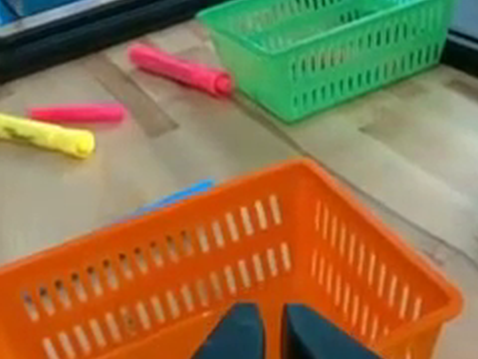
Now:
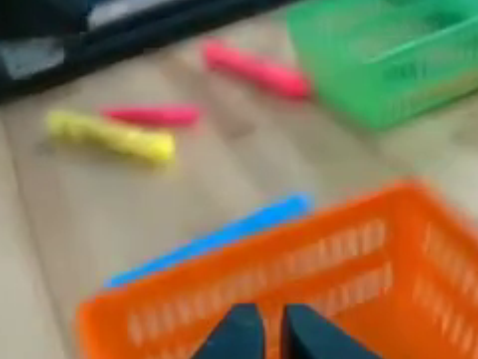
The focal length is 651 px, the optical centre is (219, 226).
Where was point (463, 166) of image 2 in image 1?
[369, 155]
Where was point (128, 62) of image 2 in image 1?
[61, 67]
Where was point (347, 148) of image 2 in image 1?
[263, 140]
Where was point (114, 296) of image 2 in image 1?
[7, 272]
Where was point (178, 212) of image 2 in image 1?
[94, 203]
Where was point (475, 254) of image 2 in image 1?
[356, 222]
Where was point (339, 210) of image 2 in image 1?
[232, 186]
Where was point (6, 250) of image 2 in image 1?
out of view
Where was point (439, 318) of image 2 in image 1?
[331, 290]
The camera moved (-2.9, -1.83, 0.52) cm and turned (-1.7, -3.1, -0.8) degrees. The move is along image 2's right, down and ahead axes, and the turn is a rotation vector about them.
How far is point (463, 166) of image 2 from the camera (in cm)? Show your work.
In image 1: (369, 155)
Lens distortion: small
Corrected for the turn = (369, 155) rotated by (1.7, 3.1, 0.8) degrees = (408, 137)
Shift in x = 408 − 463 = -55 px
Pixels from centre = 408 − 219 = 189 px
Depth = (focal length × move right − pixels from centre × move ahead) / shift = (651 × (-2.9) − 189 × 0.52) / (-55) = (-1887.9 − 98.28) / (-55) = -1986.18 / (-55) = 36.1 cm
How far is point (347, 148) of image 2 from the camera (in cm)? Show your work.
In image 1: (263, 140)
Lens distortion: small
Corrected for the turn = (263, 140) rotated by (1.7, 3.1, 0.8) degrees = (300, 121)
Shift in x = 300 − 347 = -47 px
Pixels from centre = 300 − 219 = 81 px
Depth = (focal length × move right − pixels from centre × move ahead) / shift = (651 × (-2.9) − 81 × 0.52) / (-47) = (-1887.9 − 42.12) / (-47) = -1930.02 / (-47) = 41.1 cm
